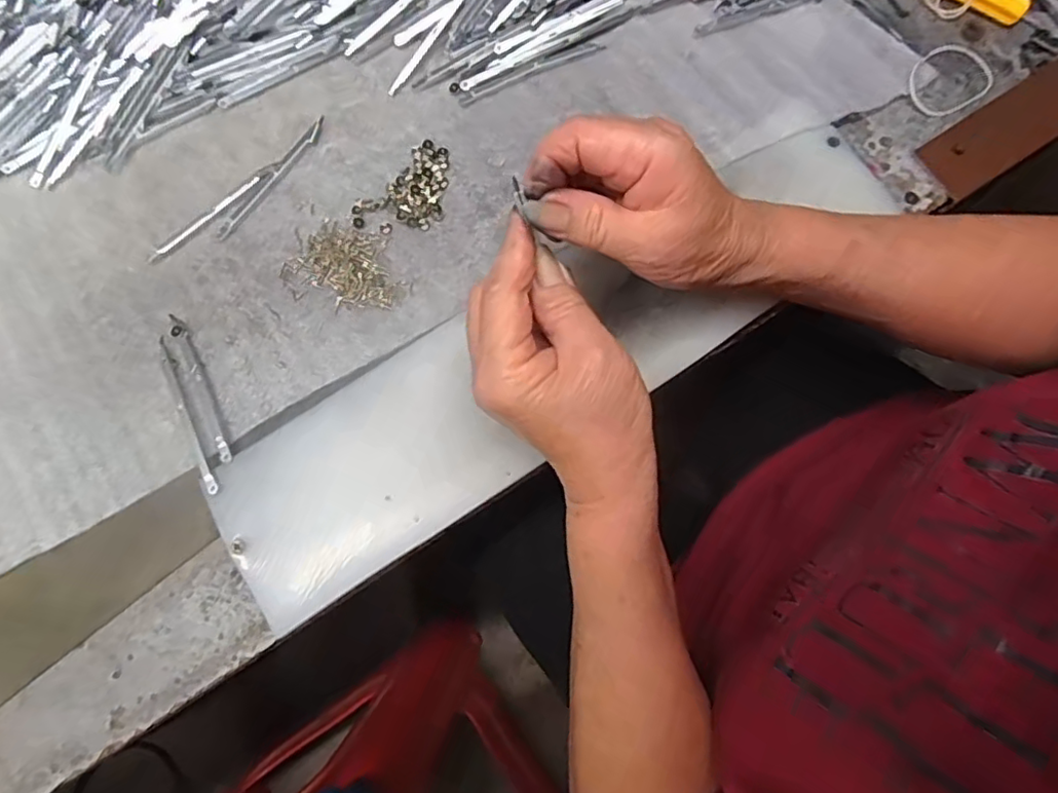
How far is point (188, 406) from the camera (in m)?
0.335
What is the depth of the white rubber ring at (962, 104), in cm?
37.0
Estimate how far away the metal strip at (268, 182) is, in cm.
37.1
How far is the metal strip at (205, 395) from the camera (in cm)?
34.1
